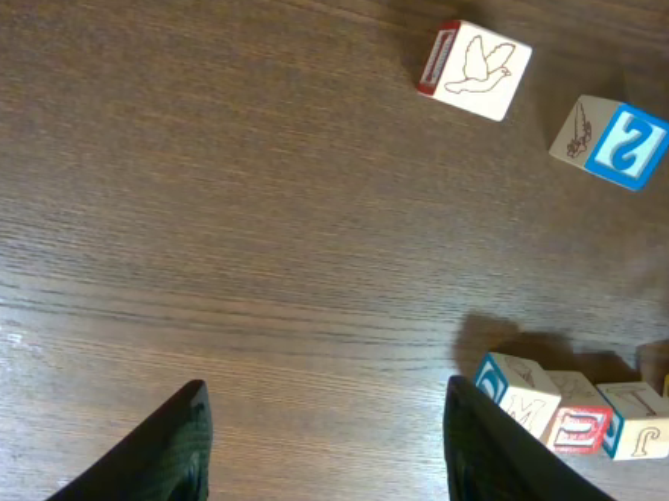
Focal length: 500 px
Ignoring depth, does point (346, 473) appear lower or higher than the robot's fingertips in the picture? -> In the picture, point (346, 473) appears lower than the robot's fingertips.
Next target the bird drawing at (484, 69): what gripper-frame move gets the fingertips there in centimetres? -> The move is 5.9 cm right, 4.5 cm up and 12.5 cm forward.
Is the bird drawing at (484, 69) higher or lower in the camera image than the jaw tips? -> In the camera image, the bird drawing at (484, 69) appears higher than the jaw tips.
